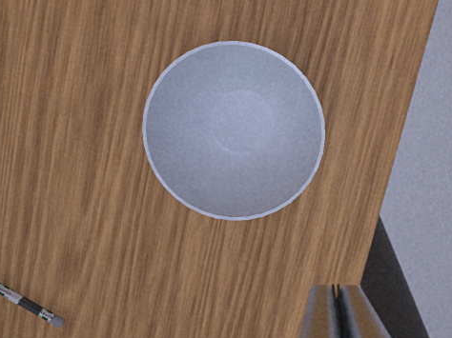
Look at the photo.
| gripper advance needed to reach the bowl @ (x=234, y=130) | 0.319 meters |
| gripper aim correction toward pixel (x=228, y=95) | left: 0.077 meters, up: 0.021 meters |
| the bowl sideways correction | left: 0.072 meters |
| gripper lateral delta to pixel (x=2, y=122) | left: 0.300 meters |
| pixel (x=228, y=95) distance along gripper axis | 0.319 meters |
